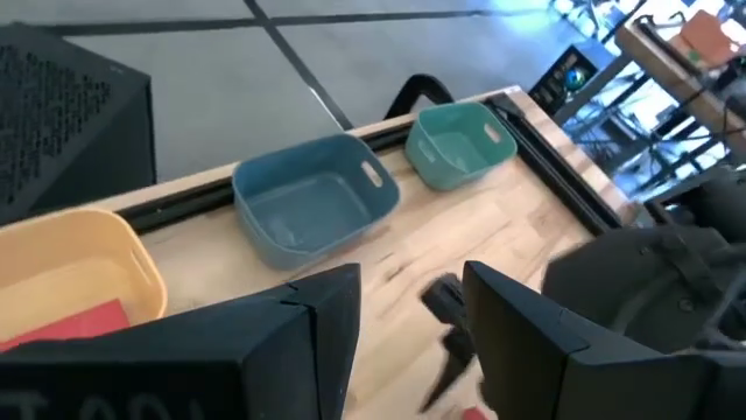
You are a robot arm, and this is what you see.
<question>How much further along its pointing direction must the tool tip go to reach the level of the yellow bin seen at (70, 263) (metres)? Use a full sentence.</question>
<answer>Looking down the gripper's axis, the fingertips are behind the yellow bin seen at (70, 263) by 0.157 m.</answer>
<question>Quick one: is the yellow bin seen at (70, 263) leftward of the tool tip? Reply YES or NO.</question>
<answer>YES.</answer>
